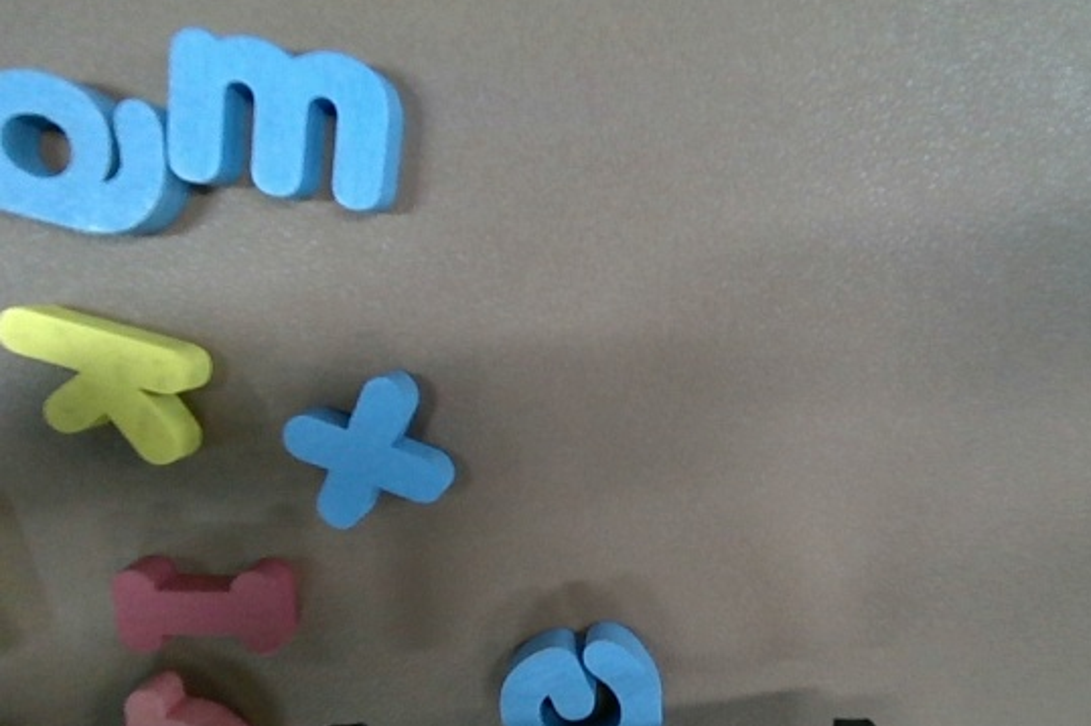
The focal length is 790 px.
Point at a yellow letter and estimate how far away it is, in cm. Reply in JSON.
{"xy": [112, 378], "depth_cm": 13.8}
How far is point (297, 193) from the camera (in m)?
0.132
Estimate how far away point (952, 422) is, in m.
0.145
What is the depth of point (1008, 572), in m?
0.151
